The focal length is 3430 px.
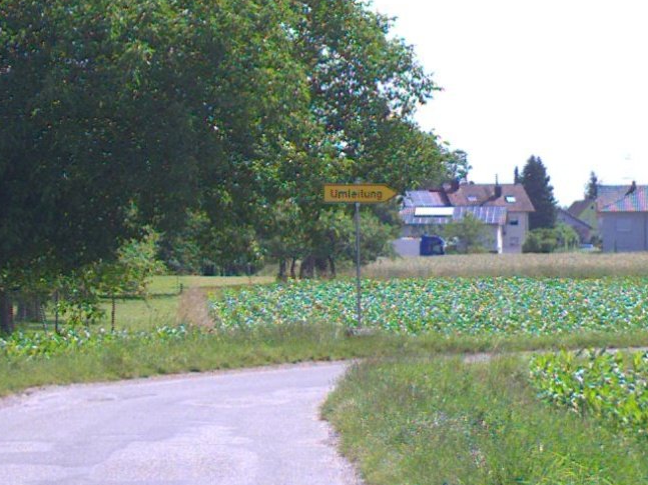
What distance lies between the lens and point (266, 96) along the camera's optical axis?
6445cm

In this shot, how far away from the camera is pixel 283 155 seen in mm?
69083

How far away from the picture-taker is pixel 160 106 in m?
64.1

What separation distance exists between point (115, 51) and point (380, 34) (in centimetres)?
973

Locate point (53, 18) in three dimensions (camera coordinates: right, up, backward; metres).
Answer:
(-5.04, 4.14, -63.93)

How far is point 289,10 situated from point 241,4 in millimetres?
1525

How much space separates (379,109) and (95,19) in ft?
36.4

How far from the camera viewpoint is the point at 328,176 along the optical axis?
67.0m

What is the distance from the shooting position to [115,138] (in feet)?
212

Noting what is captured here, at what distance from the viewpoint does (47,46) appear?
64227mm

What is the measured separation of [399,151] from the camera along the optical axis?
71.8 meters

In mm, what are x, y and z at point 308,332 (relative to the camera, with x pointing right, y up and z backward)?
(-267, -1558, -59873)

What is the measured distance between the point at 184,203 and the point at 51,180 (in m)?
3.47

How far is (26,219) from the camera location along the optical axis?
2607 inches

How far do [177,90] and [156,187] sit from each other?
2.38 meters

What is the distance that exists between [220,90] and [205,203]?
2525 millimetres

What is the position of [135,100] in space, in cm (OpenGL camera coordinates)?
(-348, 260, -6342)

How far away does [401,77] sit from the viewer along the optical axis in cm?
7178
